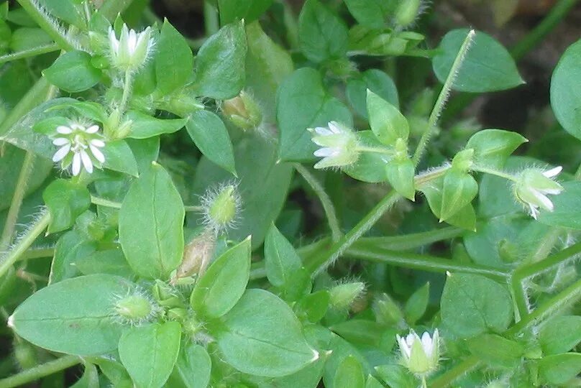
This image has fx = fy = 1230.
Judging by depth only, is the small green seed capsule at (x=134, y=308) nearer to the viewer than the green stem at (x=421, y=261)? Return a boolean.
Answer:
true
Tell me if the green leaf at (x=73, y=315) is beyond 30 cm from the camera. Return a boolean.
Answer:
false
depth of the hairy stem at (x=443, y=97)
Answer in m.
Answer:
0.163 m
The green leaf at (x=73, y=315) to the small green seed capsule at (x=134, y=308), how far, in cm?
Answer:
0.9 cm
